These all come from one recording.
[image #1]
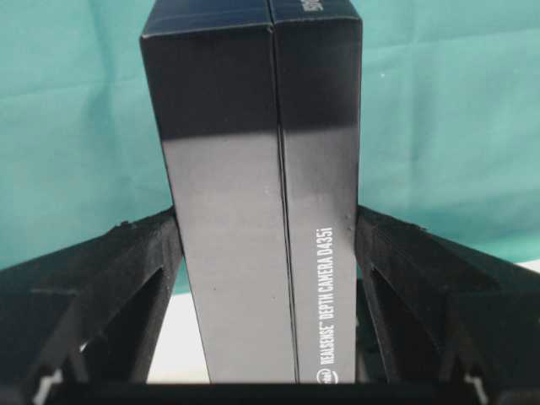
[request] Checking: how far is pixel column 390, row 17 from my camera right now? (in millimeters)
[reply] 431 millimeters
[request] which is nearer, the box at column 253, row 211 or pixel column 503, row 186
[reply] the box at column 253, row 211
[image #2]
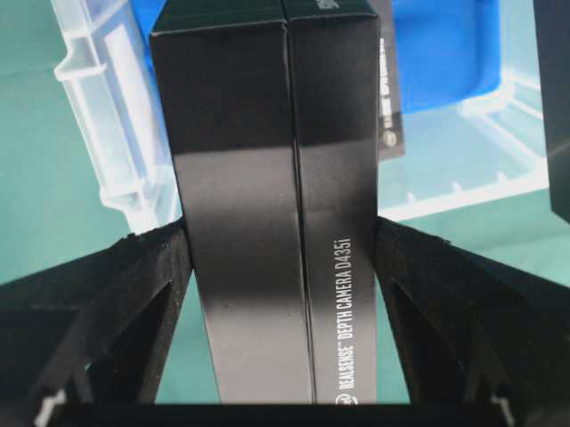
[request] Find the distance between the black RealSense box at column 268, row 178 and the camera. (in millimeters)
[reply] 143 millimeters
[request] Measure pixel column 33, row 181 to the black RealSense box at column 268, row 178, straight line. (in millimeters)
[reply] 392 millimeters
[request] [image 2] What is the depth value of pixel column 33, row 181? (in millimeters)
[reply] 478 millimeters
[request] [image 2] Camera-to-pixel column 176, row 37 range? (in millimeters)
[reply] 123 millimeters
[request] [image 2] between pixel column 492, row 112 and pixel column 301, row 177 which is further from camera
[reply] pixel column 492, row 112
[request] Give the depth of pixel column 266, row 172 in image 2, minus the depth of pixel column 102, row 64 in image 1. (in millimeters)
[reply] -290 millimeters
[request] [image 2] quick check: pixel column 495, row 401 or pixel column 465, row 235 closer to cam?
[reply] pixel column 495, row 401
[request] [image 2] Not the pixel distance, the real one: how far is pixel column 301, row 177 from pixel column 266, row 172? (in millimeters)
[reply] 9 millimeters
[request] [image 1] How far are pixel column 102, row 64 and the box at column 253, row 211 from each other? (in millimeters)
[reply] 327 millimeters
